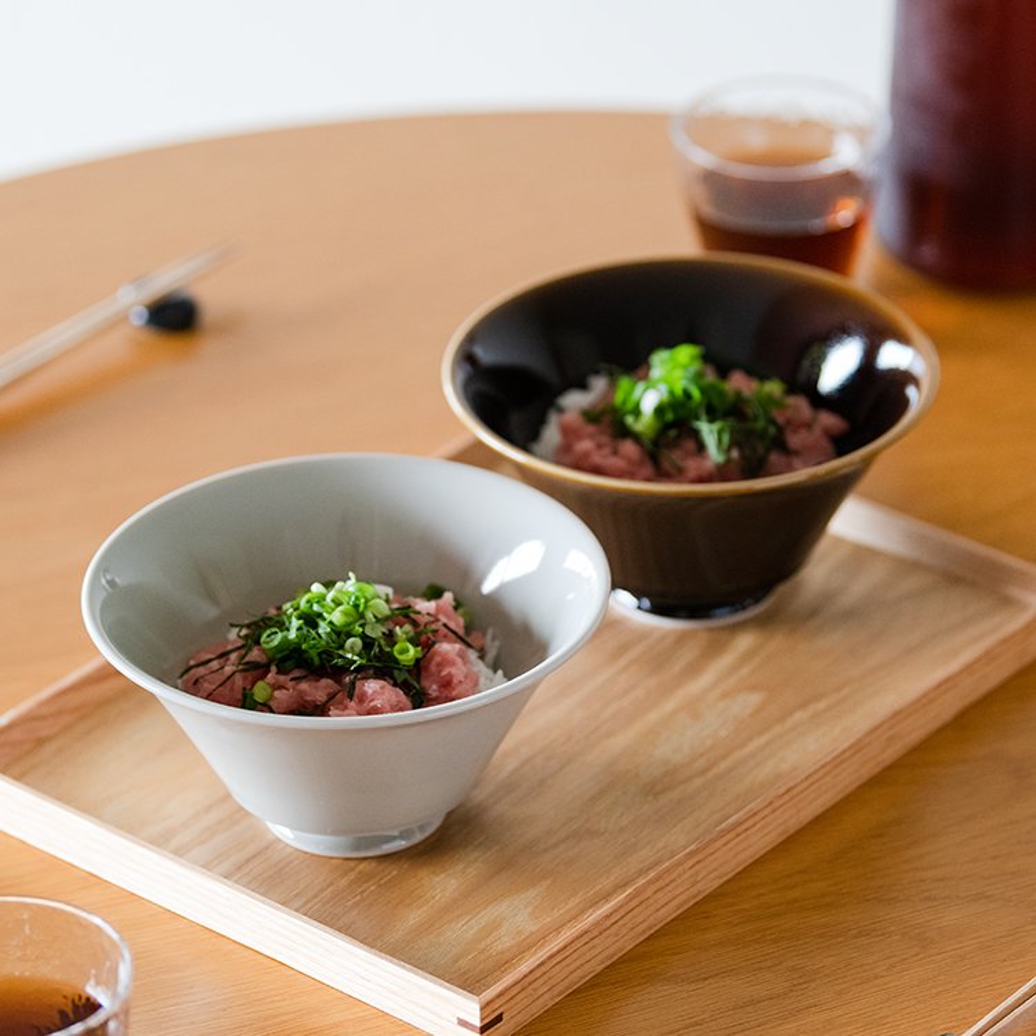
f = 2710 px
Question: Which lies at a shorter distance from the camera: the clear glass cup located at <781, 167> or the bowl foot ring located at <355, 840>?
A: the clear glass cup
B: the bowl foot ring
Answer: B

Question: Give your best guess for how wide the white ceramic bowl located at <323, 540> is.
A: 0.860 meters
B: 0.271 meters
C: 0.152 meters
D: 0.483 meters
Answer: C

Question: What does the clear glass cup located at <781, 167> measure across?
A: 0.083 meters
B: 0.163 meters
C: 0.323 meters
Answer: A

